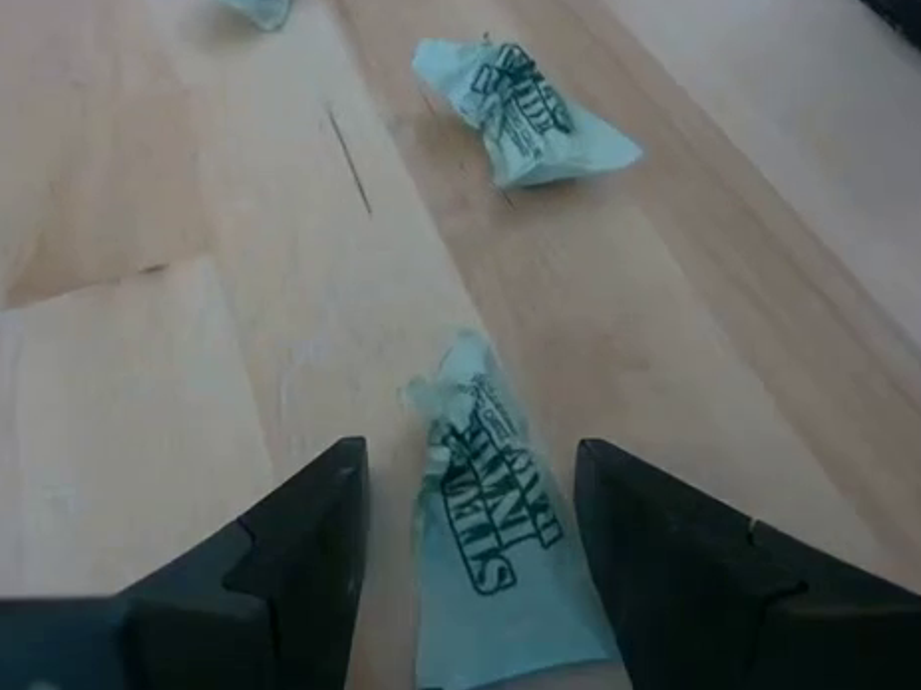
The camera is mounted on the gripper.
Estimate how far from the lens the crumpled Stevia packet near 494,535 is. Give it in mm.
=> 98 millimetres.
teleop check: sideways distance from claw to the crumpled Stevia packet near 494,535? Give it in mm.
=> Right 2 millimetres.
In the wrist-mounted camera's picture, how far above or below the tool's aim does the crumpled Stevia packet near 494,535 appear? Give it in mm.
=> Down 4 millimetres.
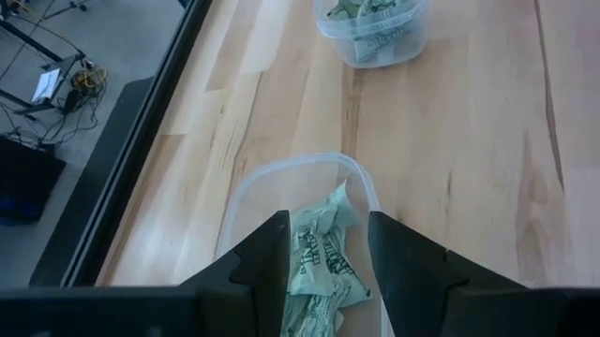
Estimate how far from the lens the smaller bin near 370,28 is. Give it in mm.
=> 208 millimetres.
teleop check: sideways distance from claw to the smaller bin near 370,28? Give it in mm.
=> Right 36 millimetres.
In the wrist-mounted camera's picture, how far above or below the tool's aim does the smaller bin near 370,28 appear? Give it in mm.
=> Up 77 millimetres.
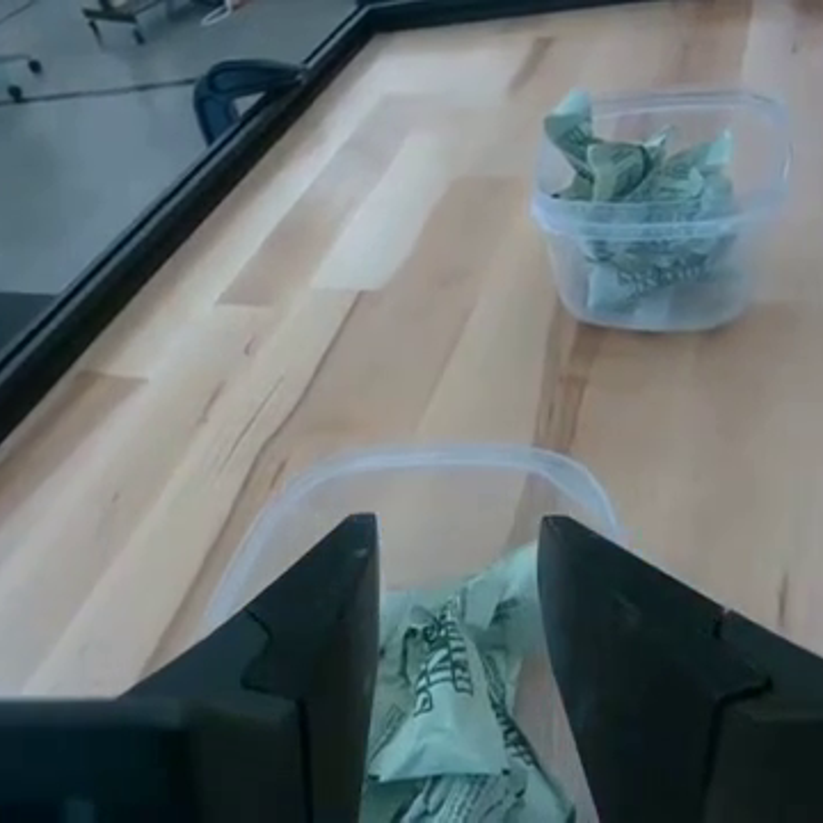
Estimate how far from the lens the bin near 430,490 is. Give it in mm.
=> 245 millimetres.
